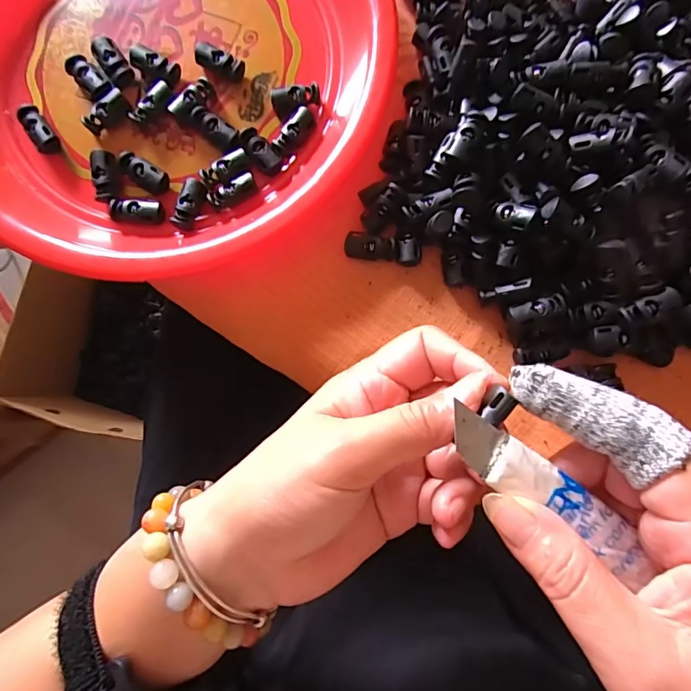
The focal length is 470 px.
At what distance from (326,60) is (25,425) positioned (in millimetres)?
623

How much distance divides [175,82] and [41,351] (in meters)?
0.548

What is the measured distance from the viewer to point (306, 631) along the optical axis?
25.6cm

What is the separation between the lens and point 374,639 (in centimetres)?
26.5

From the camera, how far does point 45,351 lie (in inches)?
26.59

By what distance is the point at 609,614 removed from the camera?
0.134 m

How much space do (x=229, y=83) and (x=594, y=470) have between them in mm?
269

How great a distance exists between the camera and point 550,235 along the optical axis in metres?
0.225

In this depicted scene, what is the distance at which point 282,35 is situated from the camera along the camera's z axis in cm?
27.4

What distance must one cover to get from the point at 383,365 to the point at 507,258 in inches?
3.74

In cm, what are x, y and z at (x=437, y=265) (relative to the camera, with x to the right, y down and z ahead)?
(5.1, -4.4, 25.7)

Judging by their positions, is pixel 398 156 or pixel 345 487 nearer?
pixel 345 487

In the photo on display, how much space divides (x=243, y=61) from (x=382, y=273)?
0.481 ft

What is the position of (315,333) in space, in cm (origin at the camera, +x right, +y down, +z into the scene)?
(-1.6, -0.6, 25.4)

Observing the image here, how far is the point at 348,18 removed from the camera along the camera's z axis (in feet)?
0.869

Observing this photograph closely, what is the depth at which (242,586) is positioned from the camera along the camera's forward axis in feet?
0.577

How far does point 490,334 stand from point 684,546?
0.133 m

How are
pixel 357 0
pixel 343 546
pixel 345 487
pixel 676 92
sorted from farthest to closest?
pixel 357 0, pixel 676 92, pixel 343 546, pixel 345 487

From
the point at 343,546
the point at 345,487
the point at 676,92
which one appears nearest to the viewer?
the point at 345,487

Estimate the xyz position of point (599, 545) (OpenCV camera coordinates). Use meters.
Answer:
(0.089, 0.070, 0.163)

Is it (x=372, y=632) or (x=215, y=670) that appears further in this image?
(x=372, y=632)

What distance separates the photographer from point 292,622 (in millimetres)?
262
